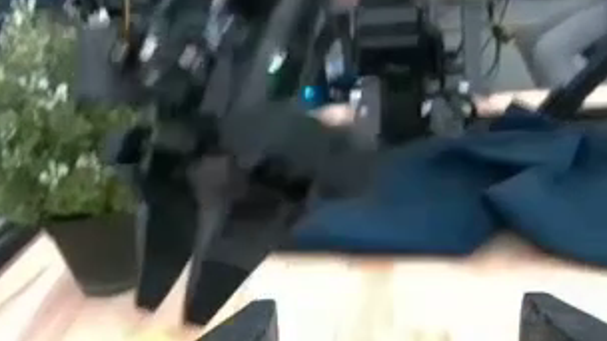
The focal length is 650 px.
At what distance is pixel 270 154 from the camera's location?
0.27 metres

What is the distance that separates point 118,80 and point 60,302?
30.1cm

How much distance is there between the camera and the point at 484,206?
1.792 ft

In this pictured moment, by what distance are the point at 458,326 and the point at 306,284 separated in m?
0.13

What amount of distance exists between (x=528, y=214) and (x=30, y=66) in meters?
0.38

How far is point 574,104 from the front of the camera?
67.4cm

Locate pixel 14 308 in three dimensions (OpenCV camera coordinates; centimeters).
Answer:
(-23.6, 11.4, 53.6)

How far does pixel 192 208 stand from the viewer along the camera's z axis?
1.165 ft

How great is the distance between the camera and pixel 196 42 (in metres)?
0.29

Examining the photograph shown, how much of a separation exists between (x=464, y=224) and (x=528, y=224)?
0.05m

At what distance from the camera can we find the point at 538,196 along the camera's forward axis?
530mm

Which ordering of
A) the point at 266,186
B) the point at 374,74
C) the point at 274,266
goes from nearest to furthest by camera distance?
the point at 266,186, the point at 274,266, the point at 374,74

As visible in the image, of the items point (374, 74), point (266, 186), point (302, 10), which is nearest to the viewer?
point (266, 186)

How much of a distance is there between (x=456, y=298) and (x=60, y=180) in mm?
286

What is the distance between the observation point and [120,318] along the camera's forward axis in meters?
0.50

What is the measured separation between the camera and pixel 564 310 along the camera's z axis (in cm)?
9.4

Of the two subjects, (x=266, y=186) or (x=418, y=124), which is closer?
(x=266, y=186)

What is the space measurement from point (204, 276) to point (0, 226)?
1.411 feet

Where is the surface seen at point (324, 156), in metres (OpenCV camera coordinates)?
(0.009, -0.005, 0.268)

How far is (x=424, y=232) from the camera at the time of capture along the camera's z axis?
1.756 feet

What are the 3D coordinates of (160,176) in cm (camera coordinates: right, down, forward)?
(-7.6, 0.4, 35.0)

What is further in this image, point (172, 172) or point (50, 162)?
point (50, 162)

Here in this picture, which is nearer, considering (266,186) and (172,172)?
(266,186)
